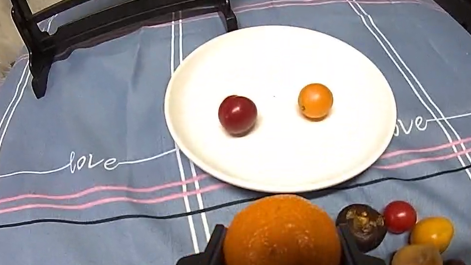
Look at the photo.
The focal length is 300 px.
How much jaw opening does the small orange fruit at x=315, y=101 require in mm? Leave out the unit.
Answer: 37
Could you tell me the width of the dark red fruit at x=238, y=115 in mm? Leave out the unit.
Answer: 39
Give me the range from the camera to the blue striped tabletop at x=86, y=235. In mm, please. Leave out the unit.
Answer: 242
